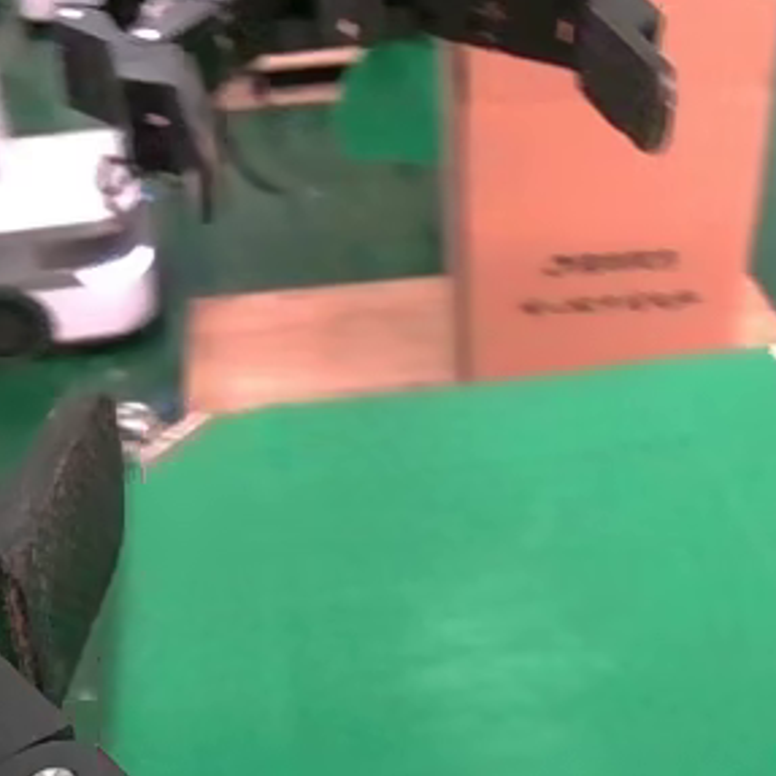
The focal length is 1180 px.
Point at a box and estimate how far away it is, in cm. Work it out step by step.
Position in the image: (601, 233)
Edge pixels: (447, 148), (766, 148)
Size in pixels = 766 - 447 = 319 px
Physical size: about 41.1 cm
Depth = focal length * physical size / size in pixels = 1180 * 41.1 / 319 = 152.0 cm
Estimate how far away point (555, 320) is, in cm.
165.5
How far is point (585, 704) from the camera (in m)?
0.708
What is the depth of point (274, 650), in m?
0.756
